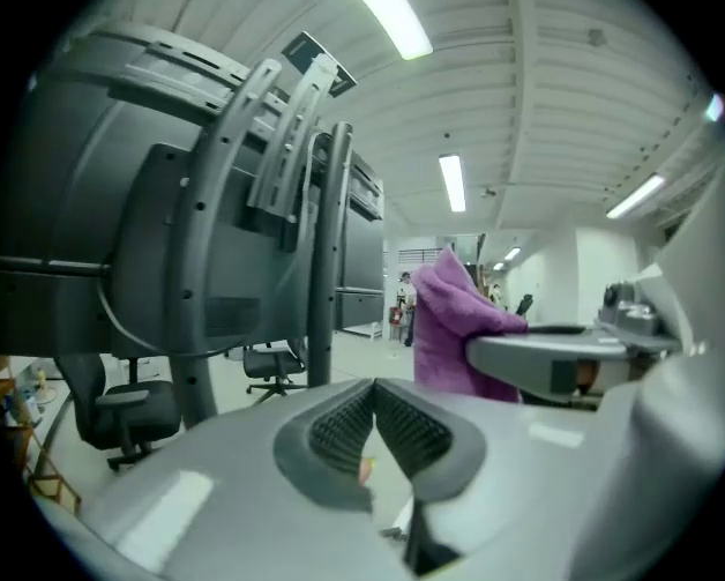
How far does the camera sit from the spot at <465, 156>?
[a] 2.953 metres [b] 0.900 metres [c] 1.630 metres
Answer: c
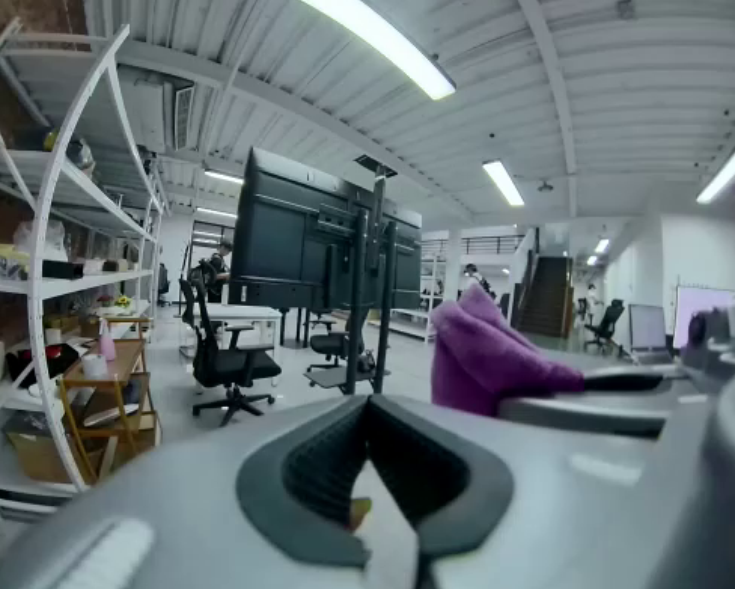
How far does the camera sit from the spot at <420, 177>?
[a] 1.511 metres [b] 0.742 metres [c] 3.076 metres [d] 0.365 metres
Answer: c
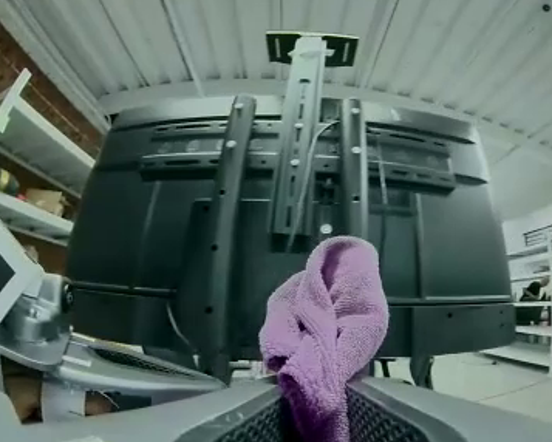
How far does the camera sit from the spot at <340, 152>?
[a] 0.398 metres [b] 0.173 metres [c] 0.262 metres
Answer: a
